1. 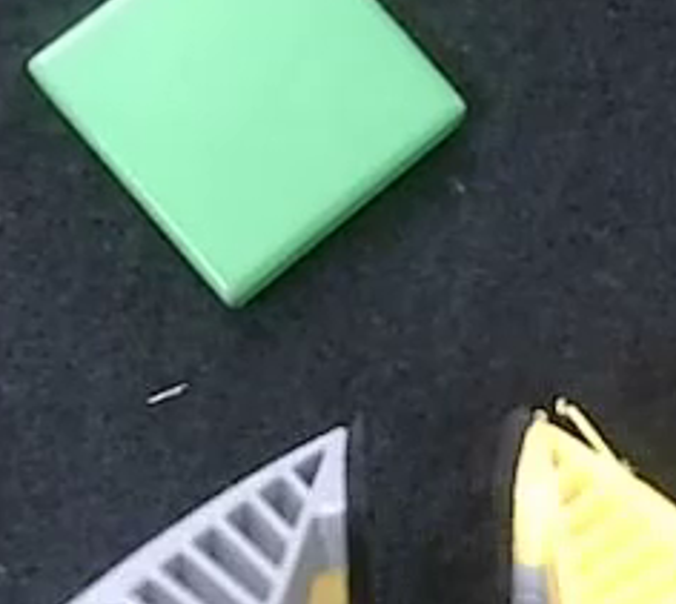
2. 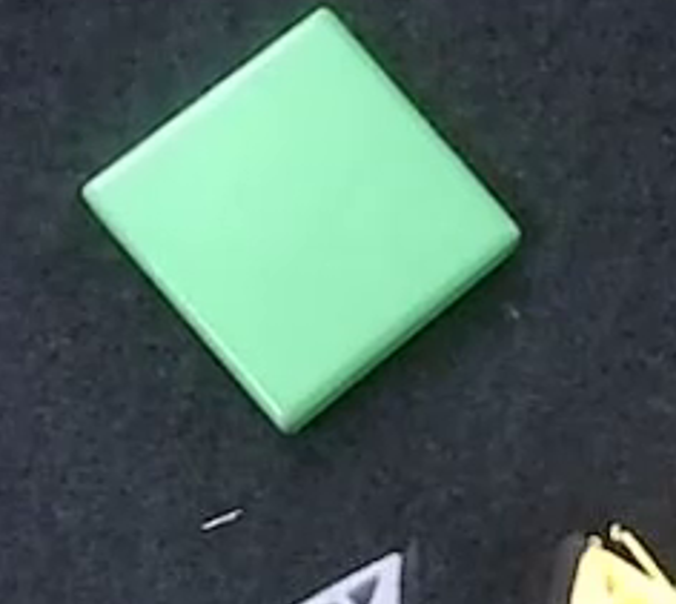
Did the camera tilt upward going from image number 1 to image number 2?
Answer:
yes
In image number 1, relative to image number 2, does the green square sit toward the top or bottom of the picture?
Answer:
top
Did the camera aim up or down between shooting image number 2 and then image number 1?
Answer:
down
